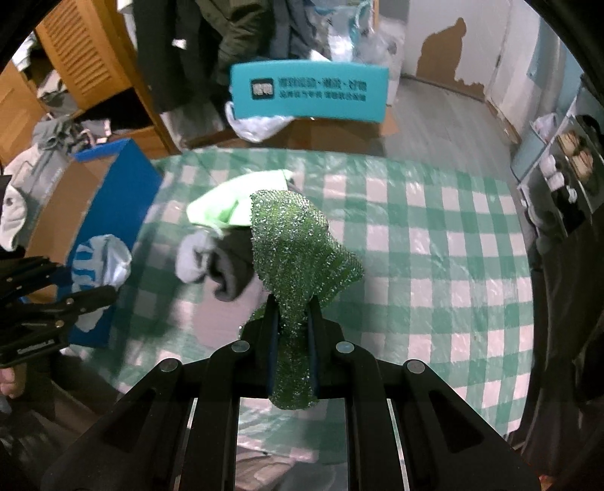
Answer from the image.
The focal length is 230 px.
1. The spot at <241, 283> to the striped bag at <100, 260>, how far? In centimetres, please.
13.1 cm
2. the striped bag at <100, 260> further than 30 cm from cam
Nope
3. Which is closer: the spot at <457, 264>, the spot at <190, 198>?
The spot at <457, 264>
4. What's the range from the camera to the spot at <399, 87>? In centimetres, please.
106.2 cm
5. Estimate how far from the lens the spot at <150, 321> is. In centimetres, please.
25.2 cm
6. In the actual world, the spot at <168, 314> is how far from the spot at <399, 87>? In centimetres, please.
154.1 cm
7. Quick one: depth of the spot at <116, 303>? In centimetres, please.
26.9 cm
